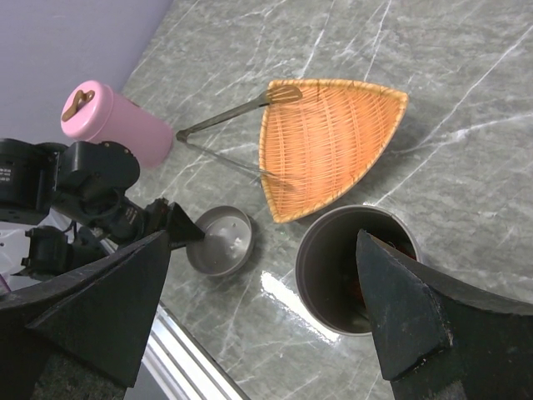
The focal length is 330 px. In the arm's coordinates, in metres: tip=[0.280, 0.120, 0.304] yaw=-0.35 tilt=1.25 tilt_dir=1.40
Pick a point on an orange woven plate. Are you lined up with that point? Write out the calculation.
Orange woven plate: pixel (329, 142)
Spot straight below the gripper: (388, 284)
Offset right in the picture ≈ -0.060 m
Offset up in the picture ≈ 0.202 m
Picture right, in the arm's axes = (cos(yaw), sin(yaw)) = (cos(-0.35), sin(-0.35)) = (0.939, -0.343)
Picture up, in the arm's axes = (-sin(yaw), cos(yaw)) = (0.343, 0.939)
Move = offset right · picture right + offset up · picture up = -0.060 · (0.939, -0.343) + 0.202 · (0.343, 0.939) = (0.013, 0.210) m
Goal = tip + move = (0.280, 0.120) + (0.013, 0.210) = (0.293, 0.330) m
Length of the move = √(0.013² + 0.210²) = 0.210 m
Lined up (within 0.02 m)? 0.210 ≥ 0.02, so no
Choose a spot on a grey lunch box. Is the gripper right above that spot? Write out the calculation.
Grey lunch box: pixel (334, 275)
Spot straight below the gripper: (388, 284)
Offset right in the picture ≈ -0.046 m
Offset up in the picture ≈ 0.007 m
Picture right, in the arm's axes = (cos(yaw), sin(yaw)) = (cos(-0.35), sin(-0.35)) = (0.939, -0.343)
Picture up, in the arm's axes = (-sin(yaw), cos(yaw)) = (0.343, 0.939)
Move = offset right · picture right + offset up · picture up = -0.046 · (0.939, -0.343) + 0.007 · (0.343, 0.939) = (-0.041, 0.022) m
Goal = tip + move = (0.280, 0.120) + (-0.041, 0.022) = (0.239, 0.142) m
Length of the move = √((-0.041)² + 0.022²) = 0.047 m
Lined up (within 0.02 m)? 0.047 ≥ 0.02, so no
